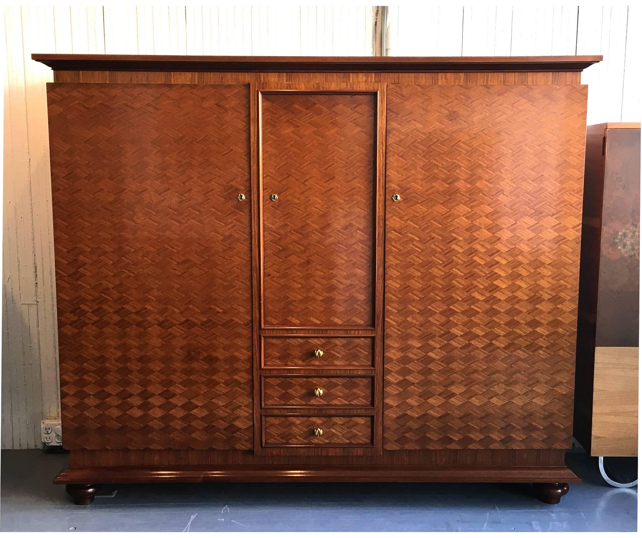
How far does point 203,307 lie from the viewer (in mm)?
2008

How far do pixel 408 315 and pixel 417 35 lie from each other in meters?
1.43

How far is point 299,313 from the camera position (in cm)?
203

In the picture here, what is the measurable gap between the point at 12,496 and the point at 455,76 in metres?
2.55

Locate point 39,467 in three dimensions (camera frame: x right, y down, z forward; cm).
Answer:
(-135, 95, 240)

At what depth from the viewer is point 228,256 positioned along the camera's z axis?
1.99m

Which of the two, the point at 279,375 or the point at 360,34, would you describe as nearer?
the point at 279,375

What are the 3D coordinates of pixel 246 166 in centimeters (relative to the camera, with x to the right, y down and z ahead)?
(-29, -40, 196)

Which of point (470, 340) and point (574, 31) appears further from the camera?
point (574, 31)

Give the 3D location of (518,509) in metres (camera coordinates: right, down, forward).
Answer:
(0.81, 0.99, 2.07)

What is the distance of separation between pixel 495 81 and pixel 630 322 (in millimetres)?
1159

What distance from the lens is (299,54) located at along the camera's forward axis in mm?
2443

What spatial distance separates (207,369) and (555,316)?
4.65 ft

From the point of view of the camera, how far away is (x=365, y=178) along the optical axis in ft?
6.47

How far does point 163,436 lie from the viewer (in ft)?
6.74

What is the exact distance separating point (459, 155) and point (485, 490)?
4.76 feet

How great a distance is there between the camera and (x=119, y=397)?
203 centimetres

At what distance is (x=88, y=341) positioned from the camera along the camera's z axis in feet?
6.60

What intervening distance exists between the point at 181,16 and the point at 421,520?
2507 mm

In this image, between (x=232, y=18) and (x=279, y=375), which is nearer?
(x=279, y=375)

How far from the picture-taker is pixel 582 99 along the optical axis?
6.29ft
